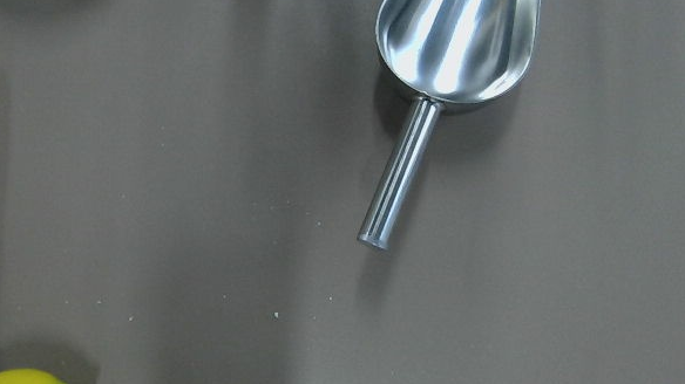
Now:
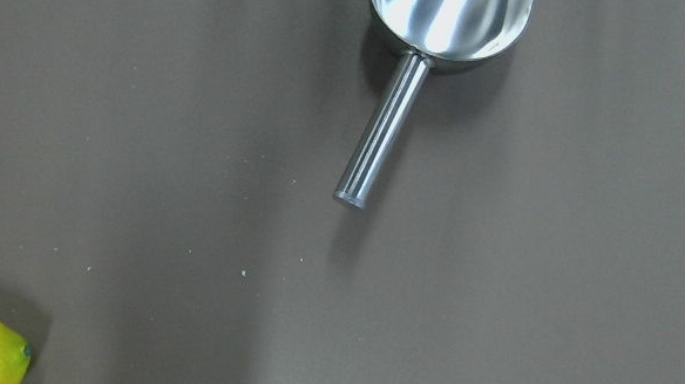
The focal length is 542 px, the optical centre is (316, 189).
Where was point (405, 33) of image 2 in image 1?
[414, 79]
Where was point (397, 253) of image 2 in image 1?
[422, 287]
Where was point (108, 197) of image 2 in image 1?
[145, 250]
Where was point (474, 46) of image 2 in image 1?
[481, 84]
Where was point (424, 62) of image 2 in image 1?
[434, 106]
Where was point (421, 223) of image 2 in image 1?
[443, 256]
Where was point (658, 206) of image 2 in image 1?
[676, 225]
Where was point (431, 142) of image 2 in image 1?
[447, 177]
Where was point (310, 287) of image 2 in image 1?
[340, 325]
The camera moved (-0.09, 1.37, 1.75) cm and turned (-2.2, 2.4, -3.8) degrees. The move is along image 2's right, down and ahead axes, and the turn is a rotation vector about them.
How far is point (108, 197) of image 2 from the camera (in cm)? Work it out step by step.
Same point in image 1: (145, 250)
Lens distortion: small
With the camera's turn undone = (145, 250) rotated by (2.2, -2.4, 3.8) degrees = (117, 217)
Disparity in y = 217 − 197 = 20 px
Pixels from centre = 217 − 189 = 28 px
Depth = (focal length × move down − pixels from centre × move ahead) ÷ disparity = (542 × 1.37 − 28 × 1.75) ÷ 20 = (742.54 − 49) ÷ 20 = 693.54 ÷ 20 = 34.7 cm
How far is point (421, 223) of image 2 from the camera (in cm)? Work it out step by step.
Same point in image 1: (443, 256)
Lens distortion: small
With the camera's turn undone = (443, 256) rotated by (2.2, -2.4, 3.8) degrees = (415, 242)
Disparity in y = 242 − 223 = 19 px
Pixels from centre = 242 − 189 = 53 px
Depth = (focal length × move down − pixels from centre × move ahead) ÷ disparity = (542 × 1.37 − 53 × 1.75) ÷ 19 = (742.54 − 92.75) ÷ 19 = 649.79 ÷ 19 = 34.2 cm
